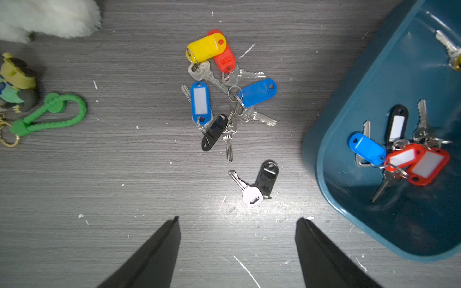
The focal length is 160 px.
Q1. Picture this frame reflected across its horizontal center line. On which side of the black-tagged key at (x=216, y=129), right or left, does the green keychain land?
Options: left | right
A1. left

Q2. Looking through the wrist camera, on which side of the gripper would you find the green keychain: right or left?
Options: left | right
A2. left

Q3. Rotating the picture 90 degrees counterclockwise, which would sit farther right, the red tag at (x=224, y=60) or the black-tagged key at (x=216, y=129)?
Options: the red tag | the black-tagged key
A3. the black-tagged key

